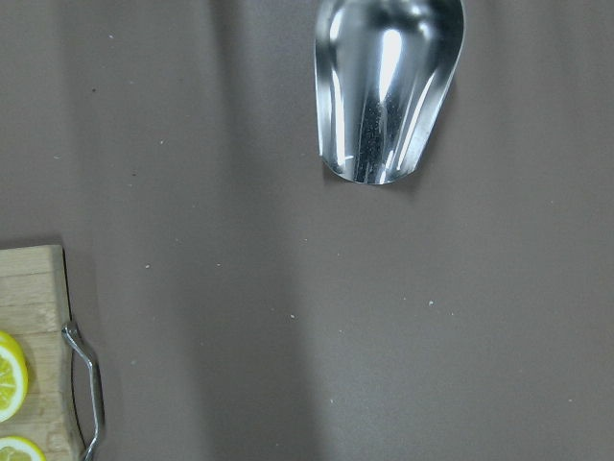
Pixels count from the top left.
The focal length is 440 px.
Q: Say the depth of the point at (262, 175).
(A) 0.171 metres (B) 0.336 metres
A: B
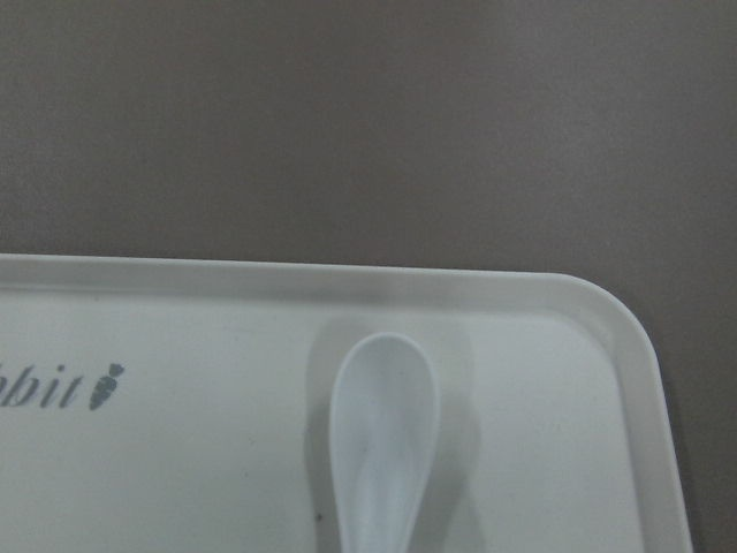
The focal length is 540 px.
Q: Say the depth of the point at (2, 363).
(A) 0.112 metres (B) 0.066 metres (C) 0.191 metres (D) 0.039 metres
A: C
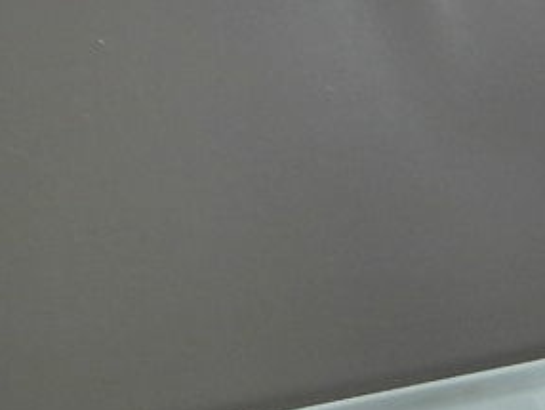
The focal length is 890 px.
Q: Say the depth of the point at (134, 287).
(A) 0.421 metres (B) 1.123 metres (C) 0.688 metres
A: A
